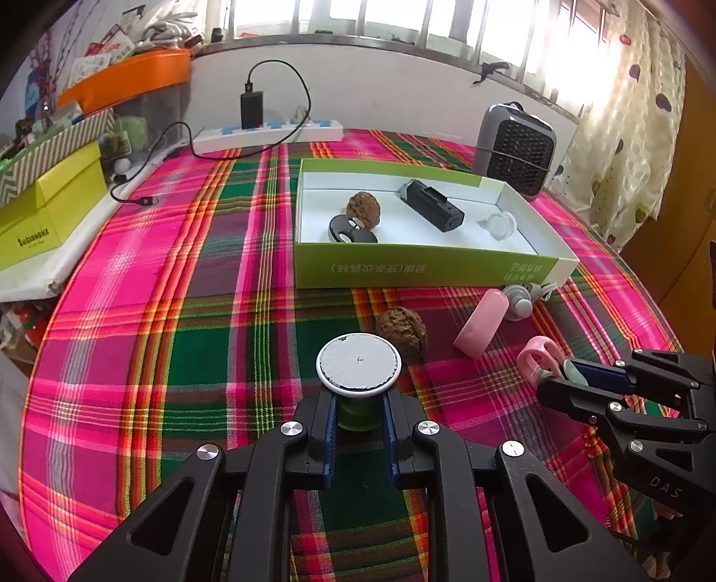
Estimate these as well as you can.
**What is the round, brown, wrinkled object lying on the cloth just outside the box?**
It looks like a walnut.

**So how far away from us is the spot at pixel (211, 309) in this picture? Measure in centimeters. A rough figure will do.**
15 centimeters.

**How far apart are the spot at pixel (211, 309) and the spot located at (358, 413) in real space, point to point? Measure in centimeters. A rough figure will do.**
11 centimeters.

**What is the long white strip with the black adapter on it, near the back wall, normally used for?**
Plugging in electrical devices

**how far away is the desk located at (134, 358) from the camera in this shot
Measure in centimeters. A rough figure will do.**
12 centimeters.

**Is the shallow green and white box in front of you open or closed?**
It is open, with a few small things inside it.

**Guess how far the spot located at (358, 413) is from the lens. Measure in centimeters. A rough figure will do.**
11 centimeters.

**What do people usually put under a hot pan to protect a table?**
A trivet or heatproof mat

